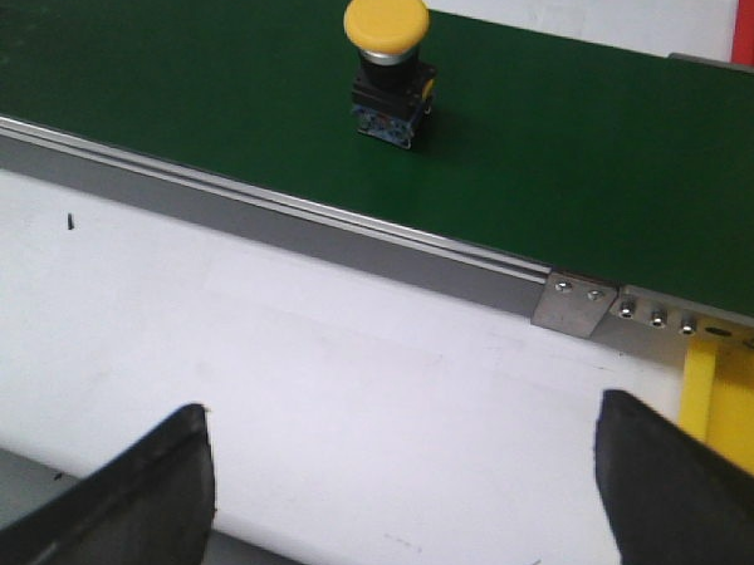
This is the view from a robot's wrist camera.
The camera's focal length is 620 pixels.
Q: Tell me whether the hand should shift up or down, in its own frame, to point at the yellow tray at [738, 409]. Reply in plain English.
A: To aim directly at the yellow tray at [738, 409], the end effector must shift, in its own frame, down.
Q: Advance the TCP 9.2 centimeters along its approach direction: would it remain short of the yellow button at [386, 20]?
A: yes
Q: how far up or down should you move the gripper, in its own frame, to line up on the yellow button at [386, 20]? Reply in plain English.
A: The up/down offset of the yellow button at [386, 20] from the tool axis, in the tool frame, is 3 inches up.
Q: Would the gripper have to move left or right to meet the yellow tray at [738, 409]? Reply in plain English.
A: In this image, the yellow tray at [738, 409] sits on the gripper's right.
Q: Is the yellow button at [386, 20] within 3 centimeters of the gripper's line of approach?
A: no
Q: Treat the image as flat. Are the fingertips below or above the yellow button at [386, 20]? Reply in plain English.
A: In the image, the fingertips are below the yellow button at [386, 20].
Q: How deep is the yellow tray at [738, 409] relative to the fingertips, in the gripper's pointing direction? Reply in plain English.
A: In the pointing direction, the distance still to close between the jaws and the yellow tray at [738, 409] is 8 inches.
